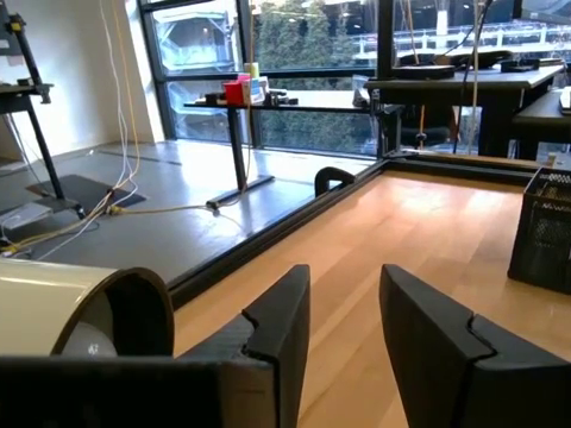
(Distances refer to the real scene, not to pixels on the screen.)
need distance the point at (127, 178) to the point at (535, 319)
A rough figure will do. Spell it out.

three hundred eighty-six centimetres

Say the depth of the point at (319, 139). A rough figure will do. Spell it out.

three hundred ninety-four centimetres

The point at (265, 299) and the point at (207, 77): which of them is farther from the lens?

the point at (207, 77)

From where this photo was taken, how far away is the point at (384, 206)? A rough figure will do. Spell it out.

sixty-three centimetres

